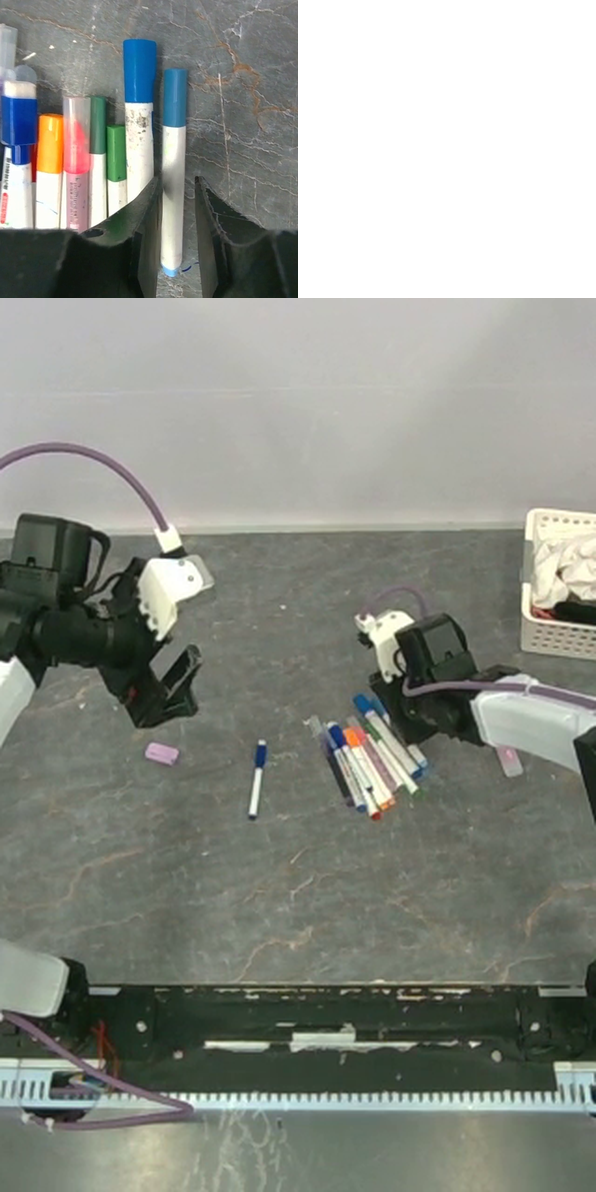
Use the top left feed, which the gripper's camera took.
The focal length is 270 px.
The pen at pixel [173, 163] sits one centimetre from the gripper's fingertips.
